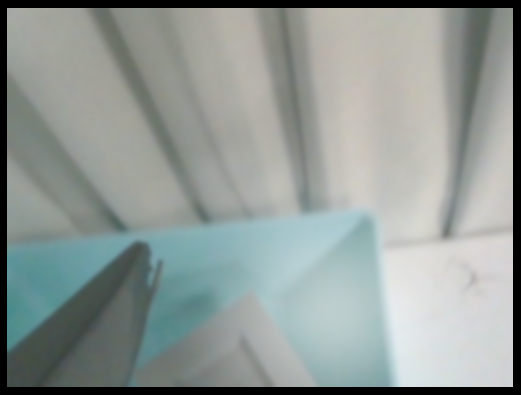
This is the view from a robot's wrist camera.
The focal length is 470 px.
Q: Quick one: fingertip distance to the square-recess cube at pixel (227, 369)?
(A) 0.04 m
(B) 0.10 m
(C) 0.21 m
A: (C) 0.21 m
